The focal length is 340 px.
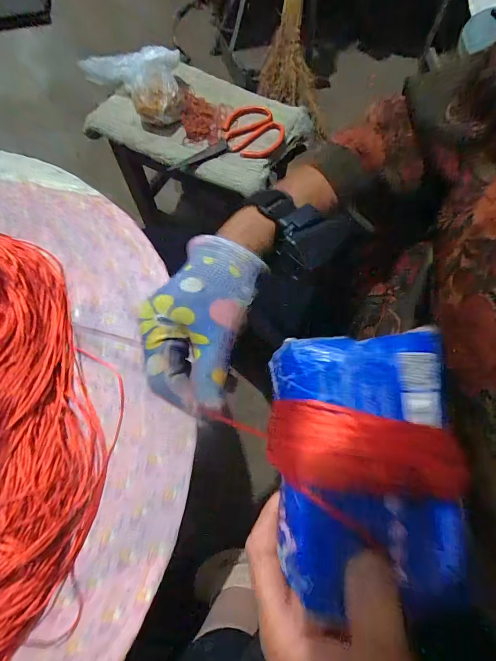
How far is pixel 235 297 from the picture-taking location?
0.232 m

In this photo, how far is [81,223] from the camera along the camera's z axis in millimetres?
454

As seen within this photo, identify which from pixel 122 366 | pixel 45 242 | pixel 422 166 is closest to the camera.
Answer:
pixel 422 166

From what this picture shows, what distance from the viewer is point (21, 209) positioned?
0.466 meters

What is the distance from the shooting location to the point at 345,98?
43.40 inches

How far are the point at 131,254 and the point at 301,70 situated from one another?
796 mm

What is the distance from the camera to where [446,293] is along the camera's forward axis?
20.3 centimetres

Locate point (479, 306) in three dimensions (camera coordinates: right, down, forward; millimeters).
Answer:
(123, -13, 180)

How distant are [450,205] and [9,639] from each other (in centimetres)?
48.5

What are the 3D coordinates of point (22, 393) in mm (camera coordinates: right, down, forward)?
(-237, 66, 356)

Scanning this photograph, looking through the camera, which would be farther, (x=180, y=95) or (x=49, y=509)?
(x=180, y=95)

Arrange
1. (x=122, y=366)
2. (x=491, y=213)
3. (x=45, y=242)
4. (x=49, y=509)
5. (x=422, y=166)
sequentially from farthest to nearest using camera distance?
(x=45, y=242)
(x=122, y=366)
(x=49, y=509)
(x=422, y=166)
(x=491, y=213)

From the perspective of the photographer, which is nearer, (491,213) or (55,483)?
(491,213)

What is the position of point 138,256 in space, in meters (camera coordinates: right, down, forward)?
(-0.142, -0.097, 0.444)

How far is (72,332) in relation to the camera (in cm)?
40.1

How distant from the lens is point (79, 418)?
0.373 meters

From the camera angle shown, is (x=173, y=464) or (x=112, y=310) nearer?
(x=173, y=464)

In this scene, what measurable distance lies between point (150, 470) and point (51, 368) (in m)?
0.156

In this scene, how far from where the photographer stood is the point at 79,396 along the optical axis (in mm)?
380

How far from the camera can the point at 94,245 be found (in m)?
0.447

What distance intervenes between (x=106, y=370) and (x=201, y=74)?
54.2cm

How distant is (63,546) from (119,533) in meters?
0.050

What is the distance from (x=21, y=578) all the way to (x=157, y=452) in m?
0.149
